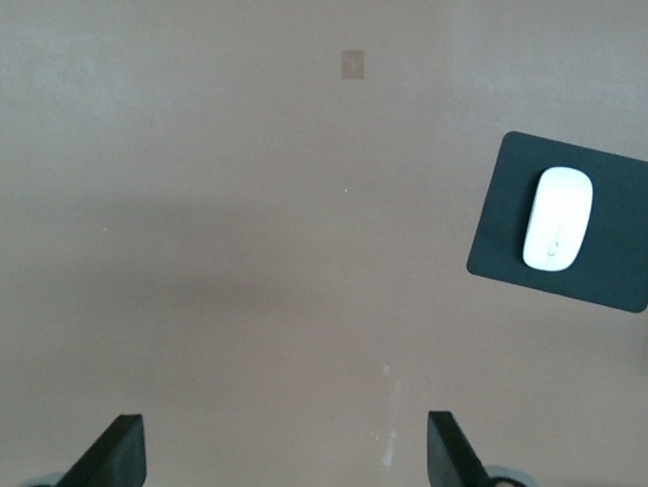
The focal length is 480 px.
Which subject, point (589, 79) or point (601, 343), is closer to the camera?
point (589, 79)

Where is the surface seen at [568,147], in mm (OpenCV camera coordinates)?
(263, -103, 514)

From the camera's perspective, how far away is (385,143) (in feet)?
1.727

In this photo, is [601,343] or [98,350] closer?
[601,343]

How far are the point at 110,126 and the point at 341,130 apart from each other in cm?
26.5

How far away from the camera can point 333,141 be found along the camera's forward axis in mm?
529

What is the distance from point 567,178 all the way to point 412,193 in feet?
0.530

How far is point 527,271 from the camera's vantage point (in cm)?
54.3

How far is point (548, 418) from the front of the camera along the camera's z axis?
57.5 centimetres

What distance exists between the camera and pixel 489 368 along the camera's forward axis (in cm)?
56.8

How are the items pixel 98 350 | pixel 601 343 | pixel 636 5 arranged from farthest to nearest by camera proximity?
1. pixel 98 350
2. pixel 601 343
3. pixel 636 5

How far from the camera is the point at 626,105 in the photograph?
502mm

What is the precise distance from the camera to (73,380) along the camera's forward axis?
61.0 centimetres

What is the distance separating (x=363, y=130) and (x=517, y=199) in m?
0.187

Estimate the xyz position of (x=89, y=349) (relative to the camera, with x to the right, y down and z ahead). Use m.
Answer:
(-0.297, 0.134, 0.600)

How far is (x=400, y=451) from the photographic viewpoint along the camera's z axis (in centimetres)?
59.7

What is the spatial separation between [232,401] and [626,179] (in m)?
0.522

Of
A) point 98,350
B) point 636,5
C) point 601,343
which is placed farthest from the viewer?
point 98,350

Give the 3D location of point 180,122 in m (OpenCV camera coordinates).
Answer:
(-0.162, -0.136, 0.537)

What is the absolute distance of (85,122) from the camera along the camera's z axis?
54.5 centimetres

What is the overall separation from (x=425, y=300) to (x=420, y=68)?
0.847 ft

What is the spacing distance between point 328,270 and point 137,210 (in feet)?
0.774
